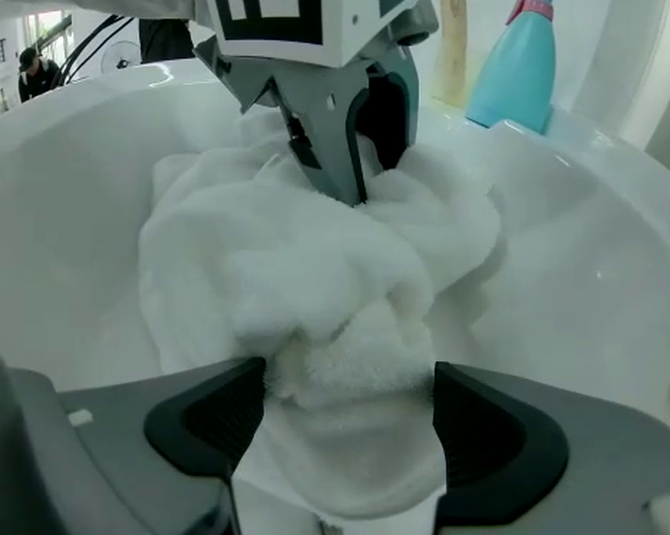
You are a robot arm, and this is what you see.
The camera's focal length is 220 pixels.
Estimate how far from the lens point (x=423, y=342) is. In centimeters, please.
=> It's 7.8 cm away.
Depth-wise, which is further back, point (x=336, y=198) or point (x=521, y=106)?
=> Point (x=521, y=106), it's more distant.
Is point (x=464, y=184) less than 7.2 cm from the camera?
=> No
How far away from the viewer does point (x=167, y=244) sit? In centimeters, please.
=> 8.9 cm or so.
Could you tell me how far apart point (x=423, y=342) and point (x=464, y=184) really are? In centimeters, please.
=> Roughly 9.5 cm.
Distance between point (x=167, y=244) and point (x=336, y=198) please
In centimeters, please.
=> It comes to 8.3 cm.
What's the depth to point (x=398, y=370)? In centimeters, please.
=> Close to 7.3 cm.
Point (x=432, y=194) — depth? In centimeters, please.
=> About 9.9 cm from the camera.
